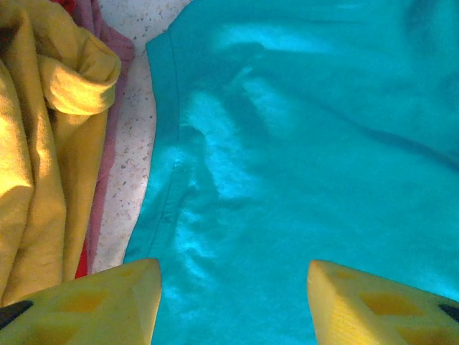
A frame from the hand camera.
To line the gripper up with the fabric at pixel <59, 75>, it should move 0.080 m left and 0.055 m up.
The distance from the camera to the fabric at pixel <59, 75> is 0.127 m.
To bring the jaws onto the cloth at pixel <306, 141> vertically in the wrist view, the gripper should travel 0.002 m up.
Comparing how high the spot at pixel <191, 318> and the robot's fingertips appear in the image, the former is lower.
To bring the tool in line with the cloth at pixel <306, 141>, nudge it right.
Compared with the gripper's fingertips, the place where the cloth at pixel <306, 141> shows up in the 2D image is higher.
